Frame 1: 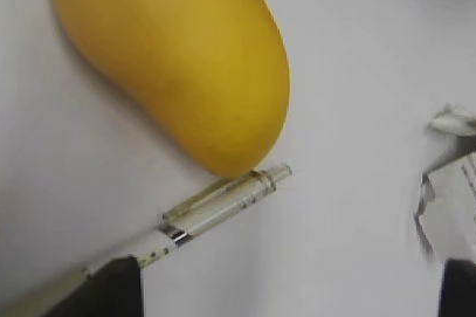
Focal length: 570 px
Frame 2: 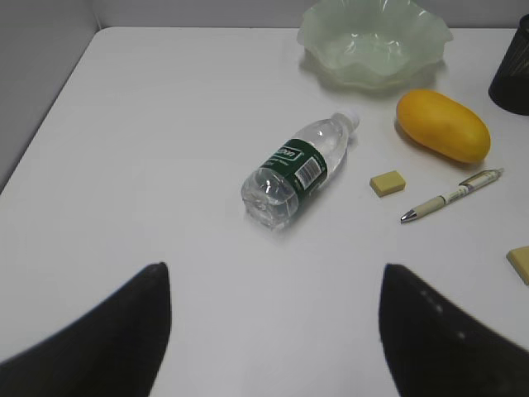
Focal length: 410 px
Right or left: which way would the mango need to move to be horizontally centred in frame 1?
Right
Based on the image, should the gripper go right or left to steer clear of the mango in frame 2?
Left
